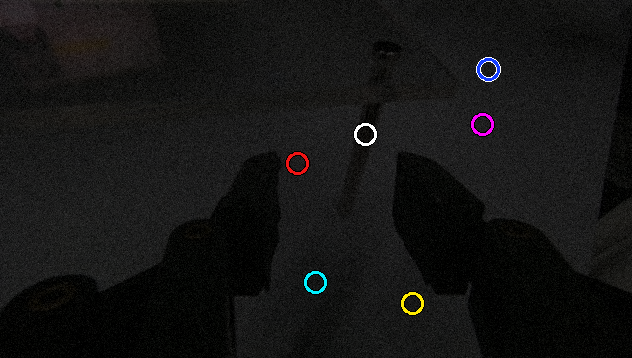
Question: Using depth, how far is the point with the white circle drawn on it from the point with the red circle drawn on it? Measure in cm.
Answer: 5.8 cm

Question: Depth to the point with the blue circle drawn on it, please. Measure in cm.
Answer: 20.5 cm

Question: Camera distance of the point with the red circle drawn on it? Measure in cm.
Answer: 14.7 cm

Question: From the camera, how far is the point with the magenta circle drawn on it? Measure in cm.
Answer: 17.6 cm

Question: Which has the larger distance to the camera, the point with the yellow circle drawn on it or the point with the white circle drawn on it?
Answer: the point with the yellow circle drawn on it

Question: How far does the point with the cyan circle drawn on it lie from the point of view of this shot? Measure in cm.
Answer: 11.9 cm

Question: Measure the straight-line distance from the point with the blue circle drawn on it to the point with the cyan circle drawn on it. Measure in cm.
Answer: 17.6 cm

